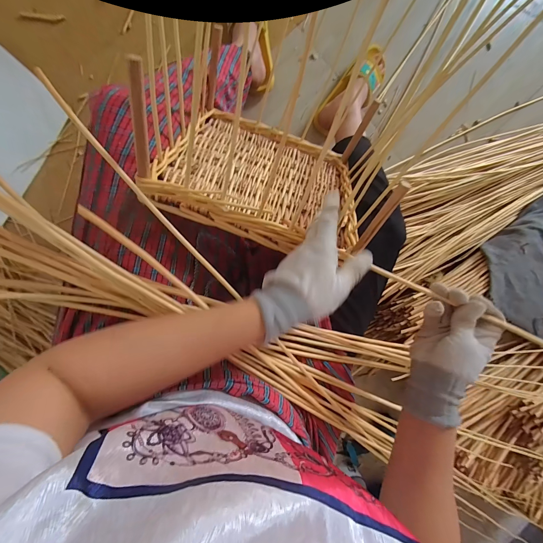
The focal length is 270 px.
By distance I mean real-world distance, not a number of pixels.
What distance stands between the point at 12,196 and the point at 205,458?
12.77 inches

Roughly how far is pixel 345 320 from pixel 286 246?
0.156m

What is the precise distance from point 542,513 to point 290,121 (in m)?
1.316

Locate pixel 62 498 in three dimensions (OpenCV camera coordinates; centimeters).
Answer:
(-9.5, 10.3, 12.3)

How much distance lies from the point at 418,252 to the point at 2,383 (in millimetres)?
837

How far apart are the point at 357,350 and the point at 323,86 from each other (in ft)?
2.224

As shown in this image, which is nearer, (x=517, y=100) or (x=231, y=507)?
(x=231, y=507)

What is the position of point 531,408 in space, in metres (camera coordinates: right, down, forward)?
(0.611, 0.322, 0.637)

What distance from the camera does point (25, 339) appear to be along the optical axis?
652 mm

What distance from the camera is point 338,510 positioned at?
186 millimetres

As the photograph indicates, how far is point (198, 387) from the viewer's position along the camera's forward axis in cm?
30.8

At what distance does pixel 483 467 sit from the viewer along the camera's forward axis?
0.677 meters

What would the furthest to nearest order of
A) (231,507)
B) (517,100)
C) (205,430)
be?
(517,100) → (205,430) → (231,507)

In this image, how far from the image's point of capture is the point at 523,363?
0.699 m

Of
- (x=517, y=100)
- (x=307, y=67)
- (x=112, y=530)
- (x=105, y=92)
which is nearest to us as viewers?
(x=112, y=530)

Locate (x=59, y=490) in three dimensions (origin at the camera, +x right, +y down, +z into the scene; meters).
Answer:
(-0.098, 0.101, 0.125)

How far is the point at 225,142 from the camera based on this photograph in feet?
1.661

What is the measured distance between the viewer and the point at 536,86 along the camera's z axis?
781mm

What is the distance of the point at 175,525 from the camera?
12.4 centimetres

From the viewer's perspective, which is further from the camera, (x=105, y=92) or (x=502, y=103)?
(x=502, y=103)

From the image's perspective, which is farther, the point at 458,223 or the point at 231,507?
the point at 458,223

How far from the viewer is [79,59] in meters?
0.638

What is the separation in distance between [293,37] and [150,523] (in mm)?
915
